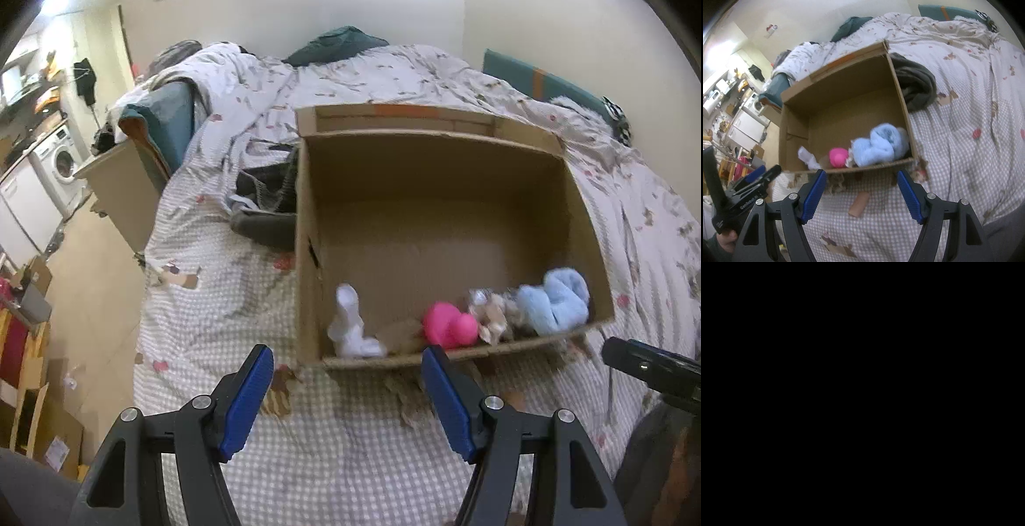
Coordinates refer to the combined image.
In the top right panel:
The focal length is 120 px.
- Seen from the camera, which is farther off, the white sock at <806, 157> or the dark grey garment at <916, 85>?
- The white sock
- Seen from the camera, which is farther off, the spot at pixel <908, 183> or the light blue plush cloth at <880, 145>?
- The light blue plush cloth at <880, 145>
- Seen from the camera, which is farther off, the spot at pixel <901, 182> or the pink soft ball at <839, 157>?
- The pink soft ball at <839, 157>
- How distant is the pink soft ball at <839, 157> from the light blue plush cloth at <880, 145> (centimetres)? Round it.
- 11 cm
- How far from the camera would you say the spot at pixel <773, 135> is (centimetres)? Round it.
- 183 cm
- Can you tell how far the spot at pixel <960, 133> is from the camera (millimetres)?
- 192 mm
